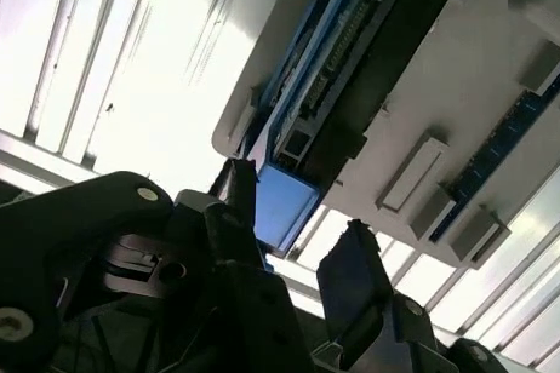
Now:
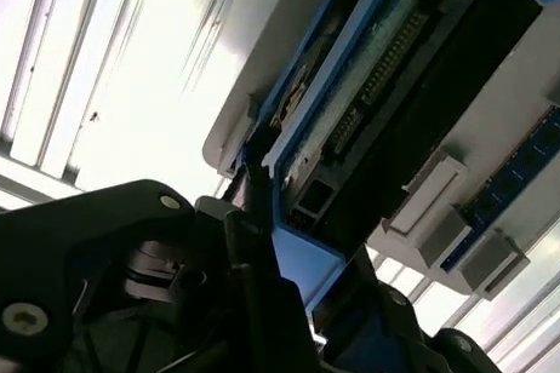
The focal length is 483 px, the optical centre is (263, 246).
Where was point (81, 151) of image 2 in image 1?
[98, 139]
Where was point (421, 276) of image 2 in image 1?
[411, 249]
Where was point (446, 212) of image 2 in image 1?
[433, 190]
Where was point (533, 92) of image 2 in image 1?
[505, 77]
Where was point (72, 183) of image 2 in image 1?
[90, 168]
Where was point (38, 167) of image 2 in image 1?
[60, 154]
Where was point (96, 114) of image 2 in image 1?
[111, 105]
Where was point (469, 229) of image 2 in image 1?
[454, 203]
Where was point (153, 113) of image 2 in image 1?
[163, 103]
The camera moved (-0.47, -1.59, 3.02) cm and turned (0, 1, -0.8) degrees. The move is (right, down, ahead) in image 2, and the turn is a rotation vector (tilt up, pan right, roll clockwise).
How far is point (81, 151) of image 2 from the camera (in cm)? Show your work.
Same point in image 1: (98, 139)
Lens distortion: small
Corrected for the turn = (98, 139) rotated by (0, -1, 0.8) degrees = (90, 136)
Shift in y = 136 − 151 = -15 px
Pixels from centre = 136 − 246 = -110 px
Depth = (focal length × move down − pixels from centre × move ahead) ÷ shift = (483 × (-1.59) − (-110) × 3.02) ÷ (-15) = (-767.97 − (-332.2)) ÷ (-15) = -435.77 ÷ (-15) = 29.1 cm
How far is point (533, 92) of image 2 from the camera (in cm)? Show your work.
Same point in image 1: (505, 77)
Lens distortion: small
Corrected for the turn = (505, 77) rotated by (0, -1, 0.8) degrees = (497, 82)
Shift in x = 497 − 533 = -36 px
Pixels from centre = 497 − 263 = 234 px
Depth = (focal length × move right − pixels from centre × move ahead) ÷ shift = (483 × (-0.47) − 234 × 3.02) ÷ (-36) = (-227.01 − 706.68) ÷ (-36) = -933.69 ÷ (-36) = 25.9 cm
